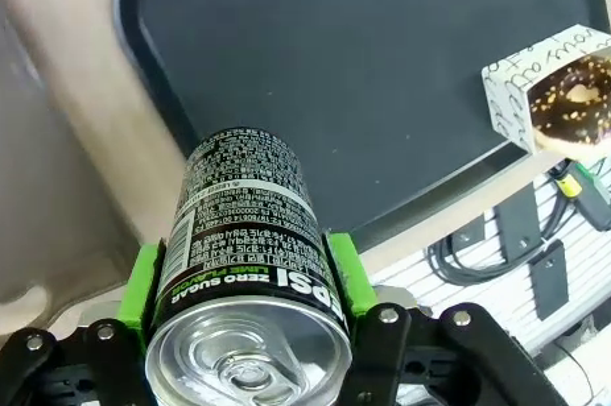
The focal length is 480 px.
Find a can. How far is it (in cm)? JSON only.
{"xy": [251, 335], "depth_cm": 9.6}
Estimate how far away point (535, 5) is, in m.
0.305
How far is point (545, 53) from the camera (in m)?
0.296
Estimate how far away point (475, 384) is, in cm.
8.2
